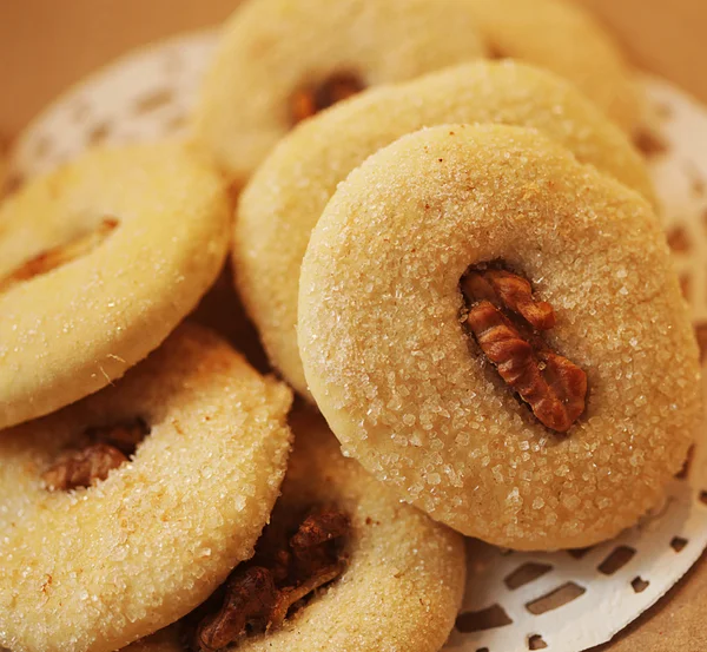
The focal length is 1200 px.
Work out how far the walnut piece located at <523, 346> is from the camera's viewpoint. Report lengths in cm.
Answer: Looks like 16.3 cm.
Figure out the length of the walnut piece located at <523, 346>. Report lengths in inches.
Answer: I'd guess 1.0 in.
